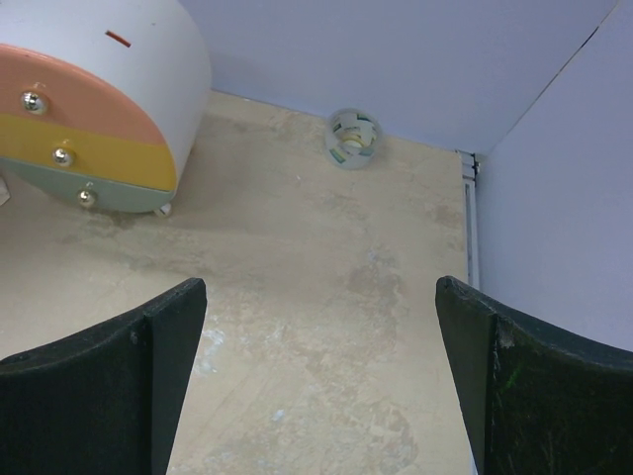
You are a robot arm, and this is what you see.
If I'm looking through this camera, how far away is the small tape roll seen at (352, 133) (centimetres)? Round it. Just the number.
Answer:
67
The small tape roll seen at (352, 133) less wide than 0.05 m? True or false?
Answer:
False
